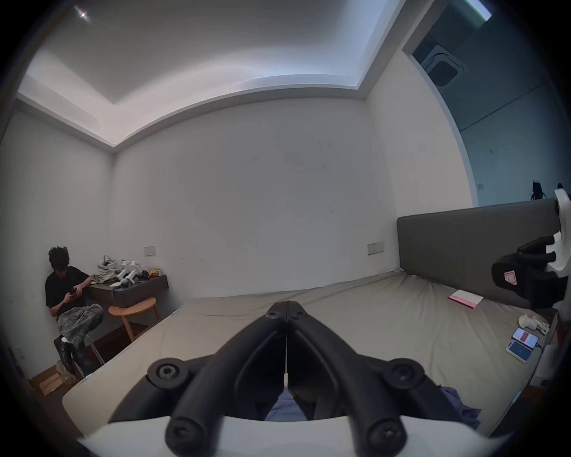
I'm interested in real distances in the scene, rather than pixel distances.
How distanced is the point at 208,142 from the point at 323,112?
116.7 centimetres

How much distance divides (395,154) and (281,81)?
1.335 m

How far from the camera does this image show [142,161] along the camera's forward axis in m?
1.370

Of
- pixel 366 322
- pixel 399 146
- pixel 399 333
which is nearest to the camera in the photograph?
pixel 399 333

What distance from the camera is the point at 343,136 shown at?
4.577 ft

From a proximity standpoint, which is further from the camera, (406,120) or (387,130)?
(387,130)

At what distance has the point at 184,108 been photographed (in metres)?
1.236

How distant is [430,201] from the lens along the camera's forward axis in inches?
37.05

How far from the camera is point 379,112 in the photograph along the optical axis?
125.9 cm

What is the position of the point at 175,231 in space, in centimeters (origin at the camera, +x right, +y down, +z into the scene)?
(-102.1, 2.2, 136.3)

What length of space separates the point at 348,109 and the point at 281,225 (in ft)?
4.592

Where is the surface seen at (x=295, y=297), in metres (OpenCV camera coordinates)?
(0.073, 0.519, 1.226)

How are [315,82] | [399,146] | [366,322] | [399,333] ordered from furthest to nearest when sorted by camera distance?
[315,82], [399,146], [366,322], [399,333]

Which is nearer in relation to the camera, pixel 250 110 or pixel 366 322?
pixel 366 322

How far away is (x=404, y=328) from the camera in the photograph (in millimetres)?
570

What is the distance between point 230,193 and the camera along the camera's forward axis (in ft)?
4.509

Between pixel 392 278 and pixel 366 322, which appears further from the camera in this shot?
pixel 392 278

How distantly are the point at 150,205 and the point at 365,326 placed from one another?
6.673 feet

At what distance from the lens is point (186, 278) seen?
4.454 ft

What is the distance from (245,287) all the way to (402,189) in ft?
5.341

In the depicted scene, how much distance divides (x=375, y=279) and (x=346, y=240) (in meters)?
0.434

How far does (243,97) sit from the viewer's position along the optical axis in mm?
1292

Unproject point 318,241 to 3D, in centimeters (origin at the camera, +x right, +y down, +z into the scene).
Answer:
(27.6, 10.3, 137.8)
